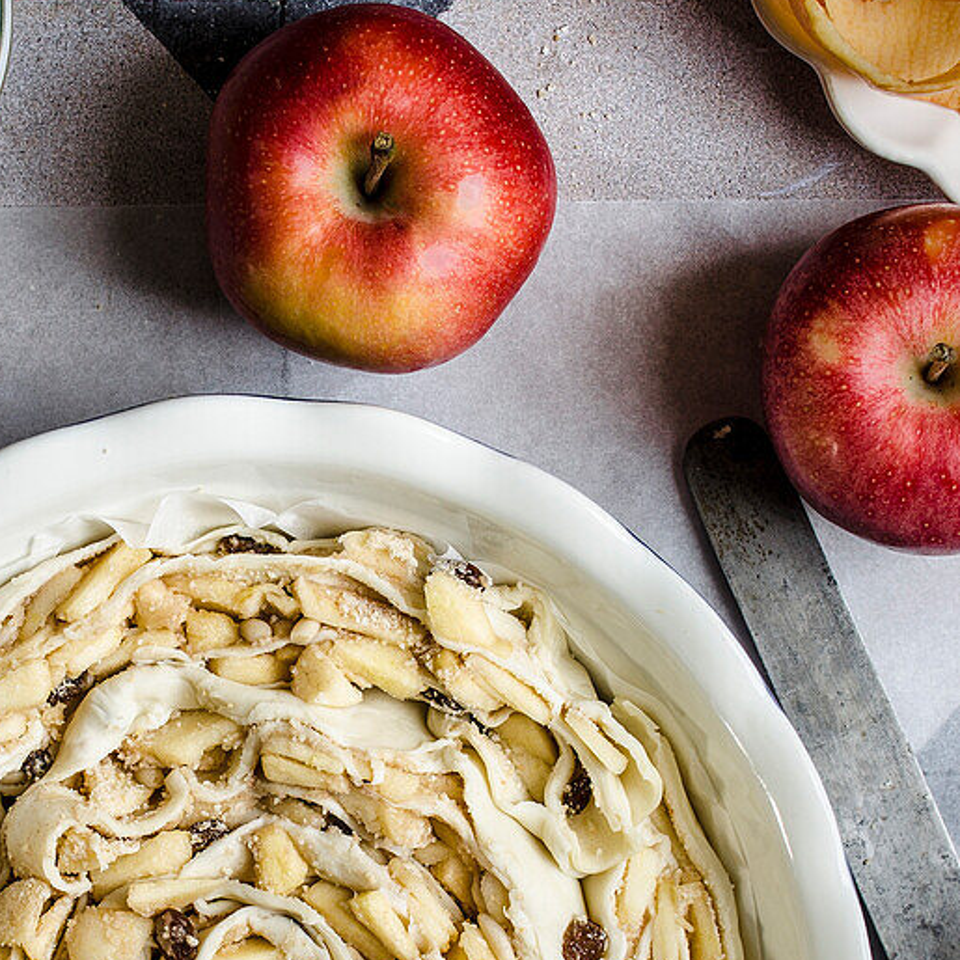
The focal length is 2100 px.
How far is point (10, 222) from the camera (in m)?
0.506
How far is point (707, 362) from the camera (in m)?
0.512
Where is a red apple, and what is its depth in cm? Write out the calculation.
Pixel: (375, 191)
Opposite edges: (329, 10), (420, 366)
Size in pixels = sqrt((420 - 329)**2 + (366 - 10)**2) = 367 px
True size ~ 8.1 cm
Depth = focal length * true size / size in pixels = 2100 * 8.1 / 367 = 46.3 cm
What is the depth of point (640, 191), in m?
0.513
